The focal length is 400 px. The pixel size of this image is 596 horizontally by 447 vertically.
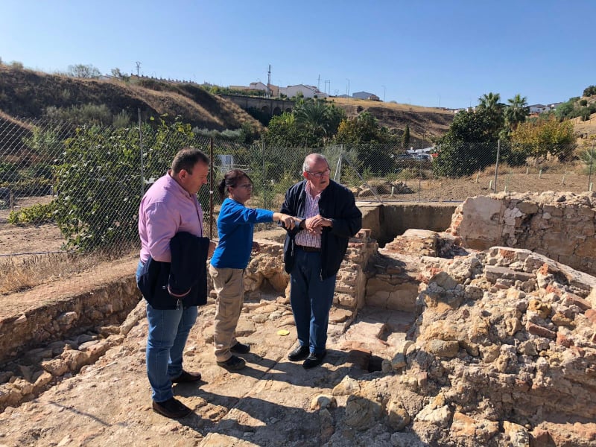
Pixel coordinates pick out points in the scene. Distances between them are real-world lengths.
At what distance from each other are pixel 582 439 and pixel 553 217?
6352 millimetres

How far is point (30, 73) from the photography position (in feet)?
100

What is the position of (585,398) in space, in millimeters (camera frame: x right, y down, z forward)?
(1677, 1017, 2305)

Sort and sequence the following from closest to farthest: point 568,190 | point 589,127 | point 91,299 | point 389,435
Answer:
point 389,435 < point 91,299 < point 568,190 < point 589,127

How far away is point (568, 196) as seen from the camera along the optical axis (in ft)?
24.5

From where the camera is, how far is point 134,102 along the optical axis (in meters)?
34.1

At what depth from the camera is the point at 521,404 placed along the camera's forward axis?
94.7 inches

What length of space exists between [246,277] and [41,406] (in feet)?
8.07

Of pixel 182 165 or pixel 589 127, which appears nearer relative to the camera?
pixel 182 165

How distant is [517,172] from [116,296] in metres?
15.7

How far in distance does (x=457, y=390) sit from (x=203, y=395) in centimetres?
178

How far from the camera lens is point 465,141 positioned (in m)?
19.6

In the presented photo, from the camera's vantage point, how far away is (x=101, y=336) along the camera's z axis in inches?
167

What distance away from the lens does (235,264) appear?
3215 mm

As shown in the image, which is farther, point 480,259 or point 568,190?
point 568,190

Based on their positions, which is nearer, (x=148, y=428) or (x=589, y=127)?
(x=148, y=428)

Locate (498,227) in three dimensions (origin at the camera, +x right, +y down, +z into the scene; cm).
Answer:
(399, 8, 786)

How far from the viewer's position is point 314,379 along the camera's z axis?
3127 mm

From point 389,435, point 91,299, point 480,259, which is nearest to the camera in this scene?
point 389,435

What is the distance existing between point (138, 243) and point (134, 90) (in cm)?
3394

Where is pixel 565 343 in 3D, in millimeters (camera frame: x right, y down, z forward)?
(1653, 738, 2443)

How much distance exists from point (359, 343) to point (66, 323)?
9.92 feet

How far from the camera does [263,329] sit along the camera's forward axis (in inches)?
162
